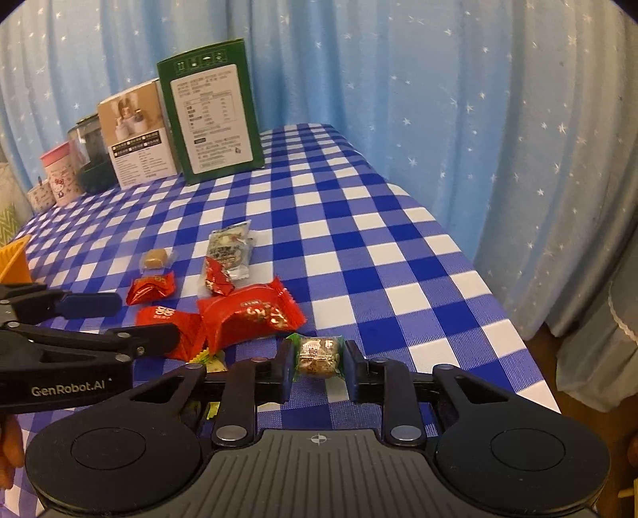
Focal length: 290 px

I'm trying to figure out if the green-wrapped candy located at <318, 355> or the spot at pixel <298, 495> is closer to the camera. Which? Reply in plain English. Looks like the spot at pixel <298, 495>.
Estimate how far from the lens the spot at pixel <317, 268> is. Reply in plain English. It's about 24.8 centimetres away.
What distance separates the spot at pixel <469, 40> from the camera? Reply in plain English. Around 47.0 centimetres.
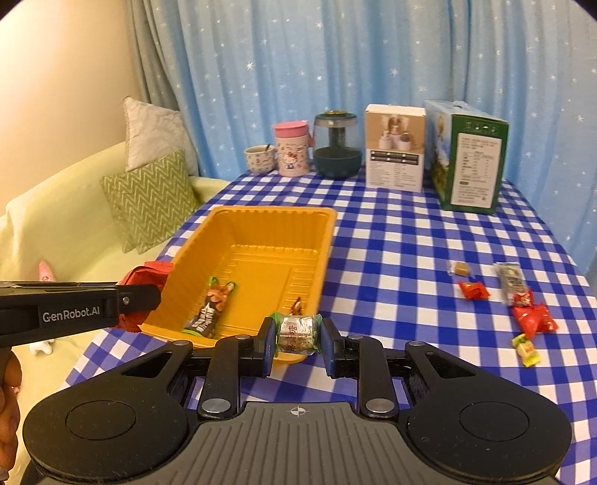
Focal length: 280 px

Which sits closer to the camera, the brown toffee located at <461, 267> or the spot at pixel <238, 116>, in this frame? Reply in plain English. Closer: the brown toffee located at <461, 267>
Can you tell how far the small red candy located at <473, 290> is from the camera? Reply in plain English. I'd estimate 32.5 centimetres.
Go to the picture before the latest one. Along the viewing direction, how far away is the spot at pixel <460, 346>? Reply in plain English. Its depth is about 17.8 centimetres.
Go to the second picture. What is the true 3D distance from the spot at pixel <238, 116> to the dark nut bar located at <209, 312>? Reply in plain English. Looks like 106.0 centimetres.
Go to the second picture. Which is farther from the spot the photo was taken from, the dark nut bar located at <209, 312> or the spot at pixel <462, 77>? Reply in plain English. the spot at pixel <462, 77>
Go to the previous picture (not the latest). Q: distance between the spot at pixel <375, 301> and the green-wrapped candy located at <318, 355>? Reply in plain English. It's about 9.8 centimetres.
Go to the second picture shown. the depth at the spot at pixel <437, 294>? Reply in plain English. About 34.9 centimetres.
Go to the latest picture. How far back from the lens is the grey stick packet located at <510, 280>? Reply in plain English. Somewhere near 32.0 centimetres.
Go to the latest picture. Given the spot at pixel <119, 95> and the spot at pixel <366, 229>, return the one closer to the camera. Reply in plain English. It's the spot at pixel <366, 229>.
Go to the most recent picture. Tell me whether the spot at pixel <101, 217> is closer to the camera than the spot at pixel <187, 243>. nope
